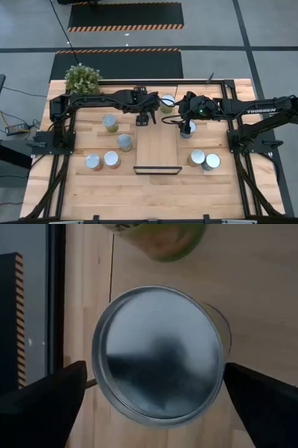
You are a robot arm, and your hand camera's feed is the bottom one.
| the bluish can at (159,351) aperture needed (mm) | 73 |
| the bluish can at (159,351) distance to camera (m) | 0.108 |
